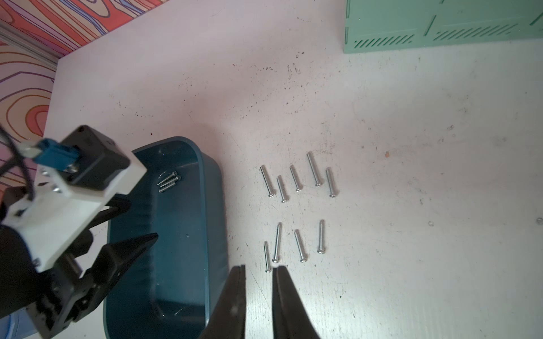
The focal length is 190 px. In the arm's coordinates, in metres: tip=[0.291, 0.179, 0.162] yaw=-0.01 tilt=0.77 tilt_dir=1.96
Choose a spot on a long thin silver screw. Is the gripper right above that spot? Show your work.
Long thin silver screw: pixel (297, 232)
Where the gripper would land: (308, 242)
Error right in the image ≈ -0.013 m
Error up in the image ≈ 0.011 m
Image right, in the arm's axes = (cos(yaw), sin(yaw)) = (cos(-0.01), sin(-0.01)) = (1.000, -0.010)
Image up, in the arm's axes = (-sin(yaw), cos(yaw)) = (0.010, 1.000)
Move = error right * image right + error up * image up = -0.013 * (1.000, -0.010) + 0.011 * (0.010, 1.000) = (-0.013, 0.011) m
New position = tip + move = (0.291, 0.179) + (-0.013, 0.011) = (0.278, 0.190) m
Distance to move = sqrt((-0.013)^2 + 0.011^2) = 0.017 m
Lined up (within 0.02 m)? 0.017 < 0.02, so yes
